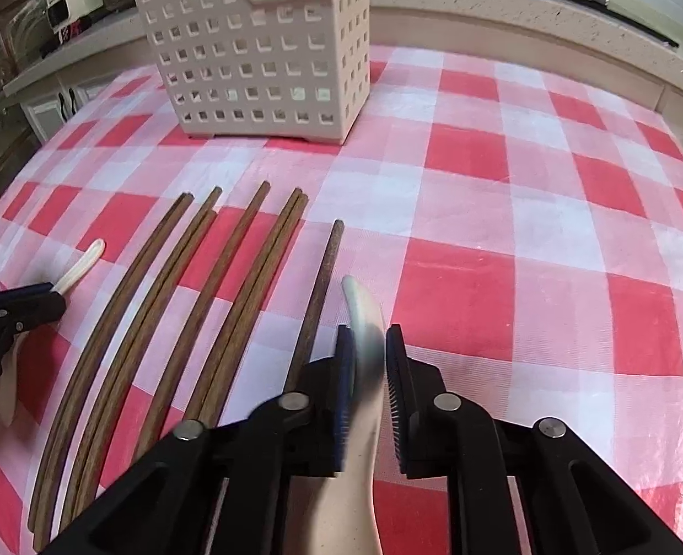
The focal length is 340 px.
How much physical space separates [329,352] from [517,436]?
0.288ft

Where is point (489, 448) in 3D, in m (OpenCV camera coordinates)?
(0.030, 0.036, 0.059)

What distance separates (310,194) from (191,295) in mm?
89

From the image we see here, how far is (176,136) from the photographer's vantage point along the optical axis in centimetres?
25.4

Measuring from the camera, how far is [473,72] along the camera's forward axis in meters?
0.28

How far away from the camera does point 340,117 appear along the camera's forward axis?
198 millimetres

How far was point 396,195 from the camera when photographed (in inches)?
7.39

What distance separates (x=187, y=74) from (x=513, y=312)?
253 millimetres

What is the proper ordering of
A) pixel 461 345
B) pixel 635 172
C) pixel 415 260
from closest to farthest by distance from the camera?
pixel 461 345 → pixel 415 260 → pixel 635 172

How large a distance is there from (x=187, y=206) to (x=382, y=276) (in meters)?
0.13

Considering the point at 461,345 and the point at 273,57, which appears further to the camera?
the point at 273,57

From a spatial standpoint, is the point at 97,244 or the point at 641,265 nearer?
the point at 641,265

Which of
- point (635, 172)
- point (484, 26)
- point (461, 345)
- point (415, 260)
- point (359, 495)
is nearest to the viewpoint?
point (359, 495)

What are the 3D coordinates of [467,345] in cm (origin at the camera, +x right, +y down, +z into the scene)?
(5.3, 3.0, 13.6)

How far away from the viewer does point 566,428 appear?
6.1cm

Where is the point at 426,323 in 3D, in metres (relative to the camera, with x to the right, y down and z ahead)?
(0.037, 0.020, 0.145)

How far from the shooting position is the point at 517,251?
15.9 centimetres

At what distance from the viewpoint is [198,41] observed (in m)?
0.17

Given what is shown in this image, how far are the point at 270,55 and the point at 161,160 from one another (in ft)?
0.42

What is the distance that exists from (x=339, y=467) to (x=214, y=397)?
0.08 meters

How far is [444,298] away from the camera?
0.15 meters

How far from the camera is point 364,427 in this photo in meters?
0.12
